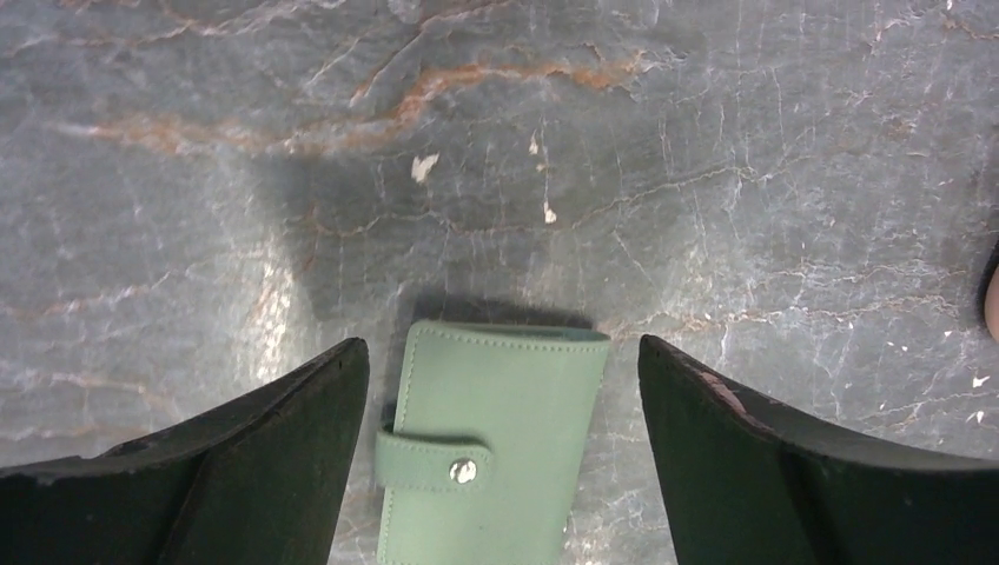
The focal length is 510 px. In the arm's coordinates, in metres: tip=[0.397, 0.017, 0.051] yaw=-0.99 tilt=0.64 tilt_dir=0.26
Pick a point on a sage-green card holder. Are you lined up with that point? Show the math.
Sage-green card holder: pixel (480, 450)
Where the gripper would land if it went straight down: (475, 302)
Error right in the image ≈ -0.003 m
Error up in the image ≈ -0.053 m
Image right, in the arm's axes = (cos(yaw), sin(yaw)) = (cos(-0.99), sin(-0.99)) = (0.549, -0.836)
Image up, in the arm's axes = (-sin(yaw), cos(yaw)) = (0.836, 0.549)
Move = error right × image right + error up × image up = -0.003 × (0.549, -0.836) + (-0.053) × (0.836, 0.549) = (-0.046, -0.027) m
Target = tip + move = (0.397, 0.017) + (-0.046, -0.027) = (0.351, -0.010) m
Distance to move = √((-0.046)² + (-0.027)²) = 0.053 m
Lined up (within 0.02 m)? 0.053 ≥ 0.02, so no
